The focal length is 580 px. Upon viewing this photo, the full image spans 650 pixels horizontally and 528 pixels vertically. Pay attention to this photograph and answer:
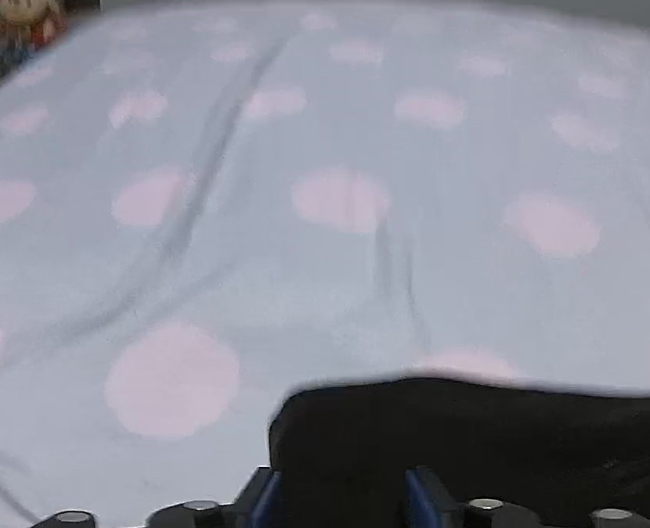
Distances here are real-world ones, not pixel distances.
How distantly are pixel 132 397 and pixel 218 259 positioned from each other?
0.358 feet

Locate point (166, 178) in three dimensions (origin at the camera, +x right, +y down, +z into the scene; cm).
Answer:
(-11.9, -6.6, 42.8)

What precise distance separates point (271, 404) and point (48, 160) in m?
0.336

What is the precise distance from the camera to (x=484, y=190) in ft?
1.354

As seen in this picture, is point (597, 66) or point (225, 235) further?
point (597, 66)

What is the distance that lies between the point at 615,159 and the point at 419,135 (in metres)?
0.175

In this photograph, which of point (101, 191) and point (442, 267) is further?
point (101, 191)

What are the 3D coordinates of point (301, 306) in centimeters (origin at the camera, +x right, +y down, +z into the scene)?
(-1.3, 2.3, 31.8)

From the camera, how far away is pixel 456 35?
726 mm

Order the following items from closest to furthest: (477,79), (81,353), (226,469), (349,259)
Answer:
(226,469) → (81,353) → (349,259) → (477,79)

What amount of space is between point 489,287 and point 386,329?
7.2 centimetres

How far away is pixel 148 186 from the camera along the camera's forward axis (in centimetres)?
42.0

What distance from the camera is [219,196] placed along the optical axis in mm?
405

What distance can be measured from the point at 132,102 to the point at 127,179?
0.160m

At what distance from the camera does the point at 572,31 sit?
0.805 meters

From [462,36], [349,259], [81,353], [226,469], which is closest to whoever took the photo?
[226,469]

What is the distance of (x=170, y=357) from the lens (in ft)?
0.946

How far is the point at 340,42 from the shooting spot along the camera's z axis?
680mm

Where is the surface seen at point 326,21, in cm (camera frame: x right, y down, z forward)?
(0.1, -33.9, 76.5)

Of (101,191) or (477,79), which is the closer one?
(101,191)

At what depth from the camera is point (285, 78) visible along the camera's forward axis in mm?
581

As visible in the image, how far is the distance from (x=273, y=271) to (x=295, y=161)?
0.428 ft

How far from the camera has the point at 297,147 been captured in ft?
1.503
